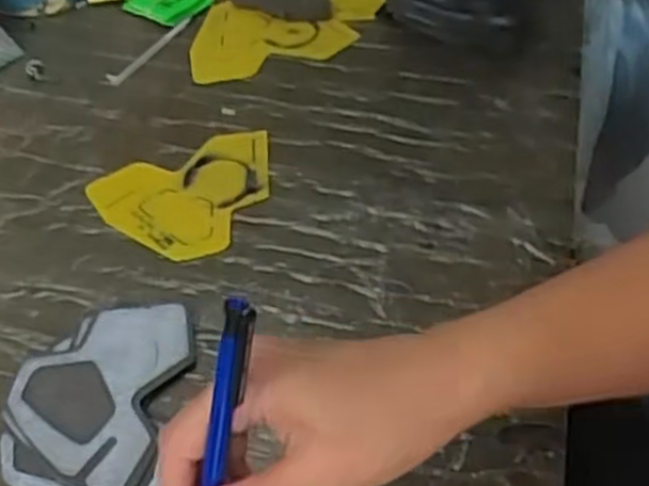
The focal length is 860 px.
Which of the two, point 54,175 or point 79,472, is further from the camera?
point 54,175

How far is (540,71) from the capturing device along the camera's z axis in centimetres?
66.4

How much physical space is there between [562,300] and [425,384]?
0.076 metres

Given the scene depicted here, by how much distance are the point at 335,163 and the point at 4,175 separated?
0.779ft

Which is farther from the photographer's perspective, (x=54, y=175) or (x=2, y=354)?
(x=54, y=175)

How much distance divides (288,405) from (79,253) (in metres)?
0.269

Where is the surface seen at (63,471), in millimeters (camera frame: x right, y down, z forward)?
(-137, 120, 442)

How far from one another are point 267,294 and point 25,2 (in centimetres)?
37.8

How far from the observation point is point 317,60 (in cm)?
68.5

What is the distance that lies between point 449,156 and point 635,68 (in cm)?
52.8

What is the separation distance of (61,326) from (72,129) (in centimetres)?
18.1

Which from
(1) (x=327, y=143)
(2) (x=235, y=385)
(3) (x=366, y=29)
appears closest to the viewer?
(2) (x=235, y=385)

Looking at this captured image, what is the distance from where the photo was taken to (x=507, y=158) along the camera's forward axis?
2.007 feet

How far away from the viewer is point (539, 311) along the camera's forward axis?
0.378 metres

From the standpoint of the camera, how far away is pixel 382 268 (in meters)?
0.543

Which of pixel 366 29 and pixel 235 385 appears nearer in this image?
pixel 235 385

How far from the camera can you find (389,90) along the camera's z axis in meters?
0.660

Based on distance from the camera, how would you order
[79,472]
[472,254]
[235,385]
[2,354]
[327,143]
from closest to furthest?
[235,385]
[79,472]
[2,354]
[472,254]
[327,143]

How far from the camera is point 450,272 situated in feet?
1.790

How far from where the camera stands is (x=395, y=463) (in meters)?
0.345

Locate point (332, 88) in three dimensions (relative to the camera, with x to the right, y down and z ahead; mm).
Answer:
(5, -119, 659)

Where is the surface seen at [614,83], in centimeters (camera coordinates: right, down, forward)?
(31.8, -18.0, 100.9)

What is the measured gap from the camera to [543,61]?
66.9 centimetres
